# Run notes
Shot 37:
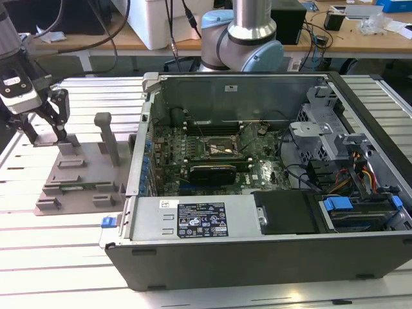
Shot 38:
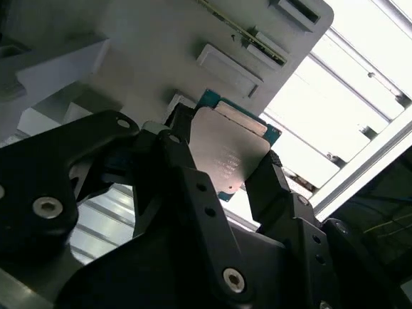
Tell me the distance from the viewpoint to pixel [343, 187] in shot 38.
11.9 inches
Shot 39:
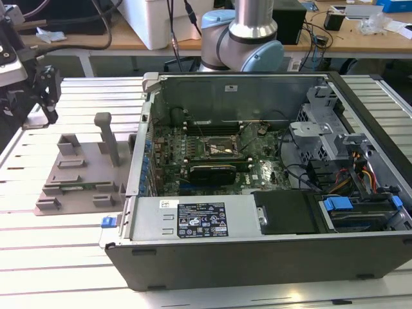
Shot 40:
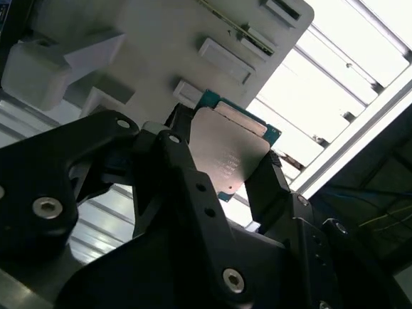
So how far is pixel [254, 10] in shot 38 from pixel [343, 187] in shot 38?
7.9 inches
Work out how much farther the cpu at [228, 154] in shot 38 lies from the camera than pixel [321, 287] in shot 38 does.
2.9 inches
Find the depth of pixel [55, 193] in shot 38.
2.7 inches
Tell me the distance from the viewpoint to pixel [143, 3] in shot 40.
10.1 inches
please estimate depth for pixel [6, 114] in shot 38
4.6 inches
